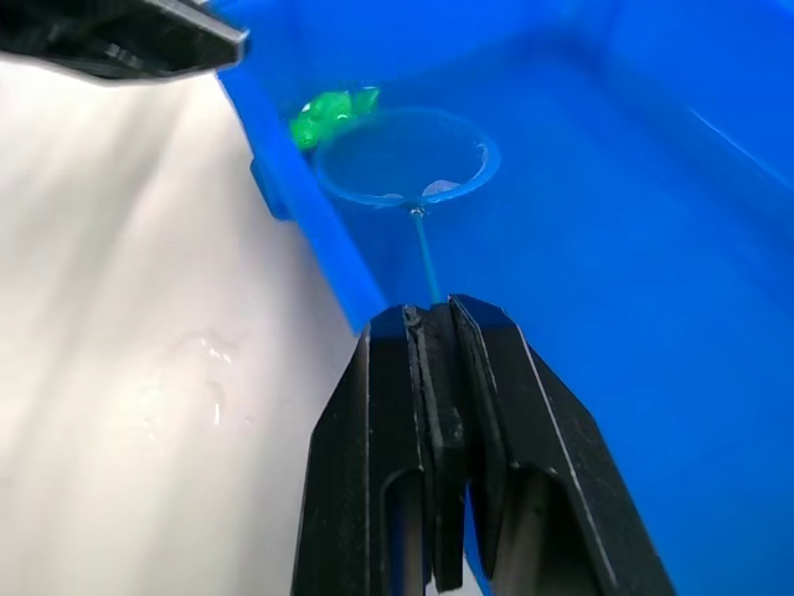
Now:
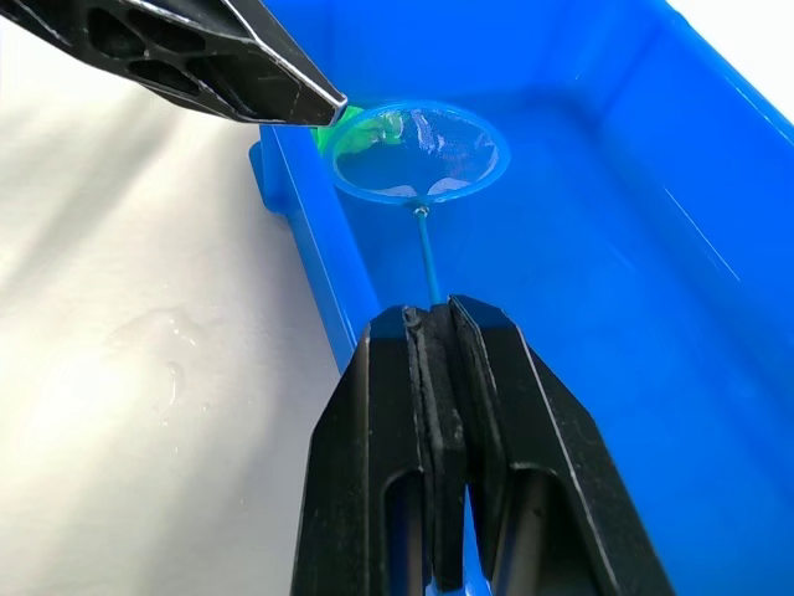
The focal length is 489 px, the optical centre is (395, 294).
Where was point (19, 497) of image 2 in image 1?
[92, 530]
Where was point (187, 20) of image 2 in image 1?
moved
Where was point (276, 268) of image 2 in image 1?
[294, 273]
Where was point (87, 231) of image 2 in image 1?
[113, 271]
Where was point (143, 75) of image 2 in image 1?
moved
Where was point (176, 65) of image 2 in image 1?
moved
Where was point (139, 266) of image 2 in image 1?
[165, 295]
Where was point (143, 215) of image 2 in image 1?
[161, 245]
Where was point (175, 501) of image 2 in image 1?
[233, 514]
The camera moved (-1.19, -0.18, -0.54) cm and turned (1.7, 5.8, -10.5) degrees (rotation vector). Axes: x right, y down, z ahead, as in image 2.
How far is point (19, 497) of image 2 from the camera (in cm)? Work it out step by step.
Same point in image 1: (92, 530)
Lens distortion: small
Corrected for the turn = (92, 530) rotated by (-1.7, -5.8, 10.5) degrees = (-30, 498)
Parallax in x = -30 − 19 = -49 px
Pixels from centre = -30 − 395 = -425 px
Depth = (focal length × move right − pixels from centre × move ahead) ÷ parallax = (489 × (-1.19) − (-425) × (-0.54)) ÷ (-49) = (-581.91 − 229.5) ÷ (-49) = -811.41 ÷ (-49) = 16.6 cm
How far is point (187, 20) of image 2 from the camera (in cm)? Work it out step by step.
Same point in image 1: it moved, so can't triangulate
Depth ≈ 8.2 cm
